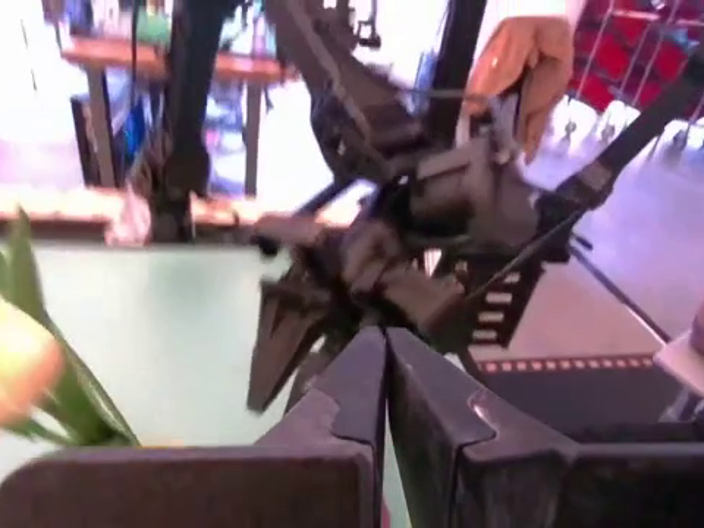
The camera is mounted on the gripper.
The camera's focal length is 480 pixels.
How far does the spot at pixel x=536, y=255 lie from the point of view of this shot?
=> 79.2 cm
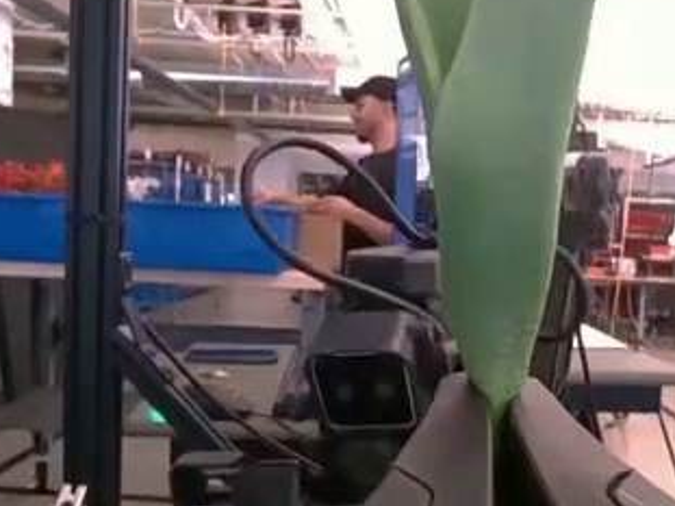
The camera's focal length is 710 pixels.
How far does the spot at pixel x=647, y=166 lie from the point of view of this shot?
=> 460.2 cm
